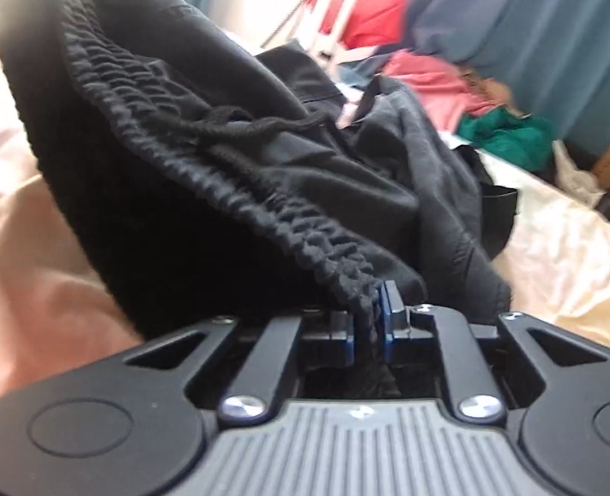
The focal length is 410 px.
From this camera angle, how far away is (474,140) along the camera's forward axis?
120.3 centimetres

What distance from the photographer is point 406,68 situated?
1349 millimetres

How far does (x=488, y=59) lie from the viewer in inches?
56.47

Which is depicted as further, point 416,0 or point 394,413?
point 416,0

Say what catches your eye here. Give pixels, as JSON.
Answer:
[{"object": "crinkly stretchy waistband", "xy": [228, 193]}]

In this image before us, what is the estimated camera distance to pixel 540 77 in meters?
1.403

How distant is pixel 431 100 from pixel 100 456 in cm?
142.3

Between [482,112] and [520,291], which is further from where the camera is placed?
[482,112]

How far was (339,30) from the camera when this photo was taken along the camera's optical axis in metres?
1.261

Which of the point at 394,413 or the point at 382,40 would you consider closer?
the point at 394,413

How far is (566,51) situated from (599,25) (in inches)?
8.34

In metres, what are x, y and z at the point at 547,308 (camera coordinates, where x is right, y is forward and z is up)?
(0.280, 0.416, -0.080)

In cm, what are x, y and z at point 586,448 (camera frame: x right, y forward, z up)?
(4.0, 4.4, -3.2)

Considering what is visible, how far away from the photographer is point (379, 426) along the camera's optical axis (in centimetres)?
5.9

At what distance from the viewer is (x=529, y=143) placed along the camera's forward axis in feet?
3.724

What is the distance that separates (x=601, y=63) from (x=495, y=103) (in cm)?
58.2

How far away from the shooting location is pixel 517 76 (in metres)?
1.429

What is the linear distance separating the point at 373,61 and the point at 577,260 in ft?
3.817
